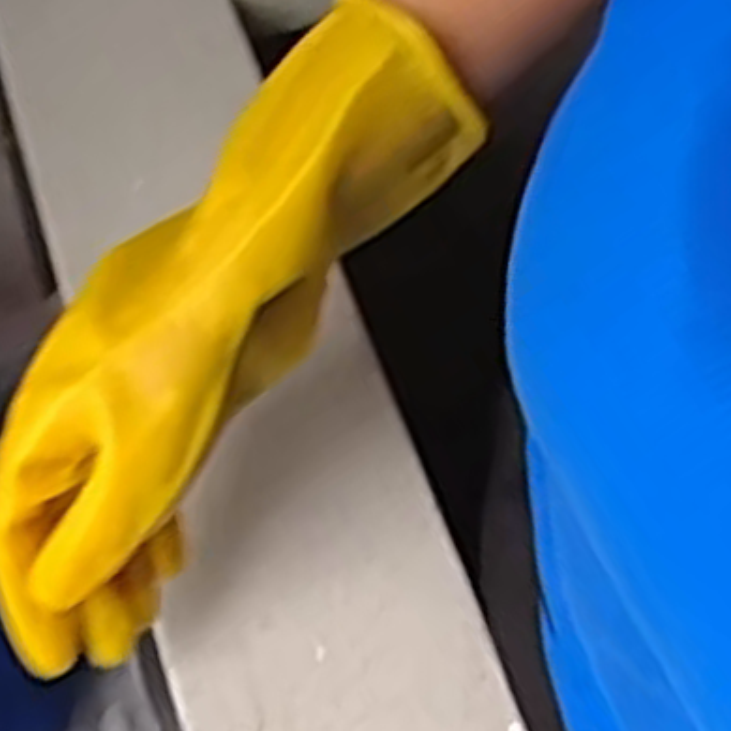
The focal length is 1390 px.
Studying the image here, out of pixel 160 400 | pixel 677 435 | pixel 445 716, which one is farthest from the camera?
pixel 445 716

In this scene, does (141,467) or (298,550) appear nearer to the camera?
(141,467)

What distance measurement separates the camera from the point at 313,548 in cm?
56.2

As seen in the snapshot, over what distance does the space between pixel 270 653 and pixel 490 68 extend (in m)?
0.241

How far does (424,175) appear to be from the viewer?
1.554 feet

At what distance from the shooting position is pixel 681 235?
25.2cm

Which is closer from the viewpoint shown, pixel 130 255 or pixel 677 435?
pixel 677 435

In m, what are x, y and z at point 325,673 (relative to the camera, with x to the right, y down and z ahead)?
(-0.016, 0.117, 0.542)

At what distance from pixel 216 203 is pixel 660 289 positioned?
21.6cm

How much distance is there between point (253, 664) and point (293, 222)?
0.628 feet

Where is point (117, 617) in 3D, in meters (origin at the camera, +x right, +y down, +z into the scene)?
(-0.088, 0.089, 0.499)

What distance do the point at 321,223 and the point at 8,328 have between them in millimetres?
249

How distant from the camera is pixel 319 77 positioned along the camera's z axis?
437mm

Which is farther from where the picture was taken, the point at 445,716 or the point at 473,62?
the point at 445,716

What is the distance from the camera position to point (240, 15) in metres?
0.719

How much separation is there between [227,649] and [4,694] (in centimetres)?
25.0

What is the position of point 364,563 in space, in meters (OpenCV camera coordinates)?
(0.000, 0.078, 0.561)

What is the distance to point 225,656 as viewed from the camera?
1.773 feet

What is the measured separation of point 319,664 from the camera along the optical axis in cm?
54.2

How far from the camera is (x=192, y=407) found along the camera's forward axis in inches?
17.28

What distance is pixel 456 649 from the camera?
54.4 cm

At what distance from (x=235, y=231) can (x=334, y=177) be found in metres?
0.036

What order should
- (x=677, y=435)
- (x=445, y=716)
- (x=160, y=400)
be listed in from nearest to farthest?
(x=677, y=435), (x=160, y=400), (x=445, y=716)
